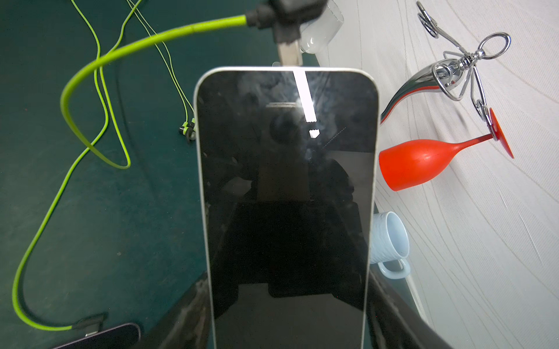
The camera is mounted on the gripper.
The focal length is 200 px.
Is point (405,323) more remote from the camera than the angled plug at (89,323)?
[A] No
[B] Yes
A
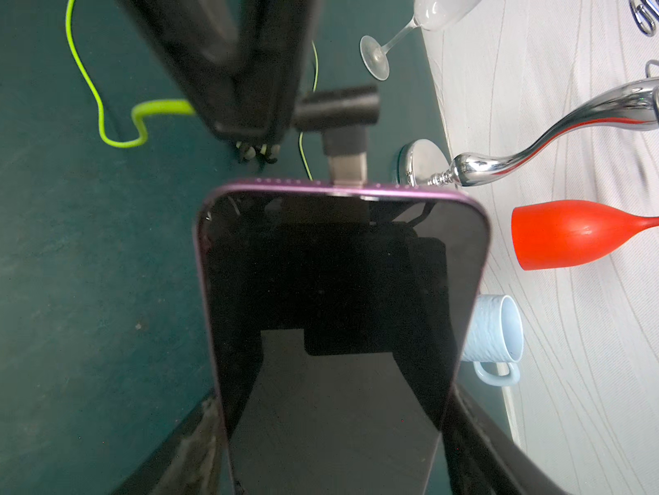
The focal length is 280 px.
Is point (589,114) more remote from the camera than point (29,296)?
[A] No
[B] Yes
B
